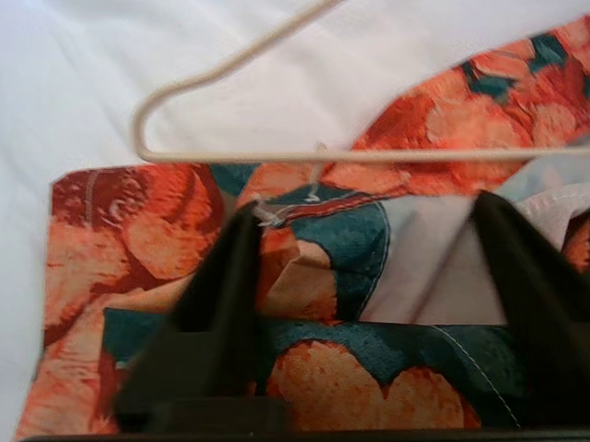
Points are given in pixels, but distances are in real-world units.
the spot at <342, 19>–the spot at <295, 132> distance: 7.3 cm
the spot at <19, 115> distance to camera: 18.4 cm
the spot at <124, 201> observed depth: 14.5 cm
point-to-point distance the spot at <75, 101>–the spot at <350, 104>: 12.1 cm
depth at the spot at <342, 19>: 20.3 cm
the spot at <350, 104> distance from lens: 18.1 cm
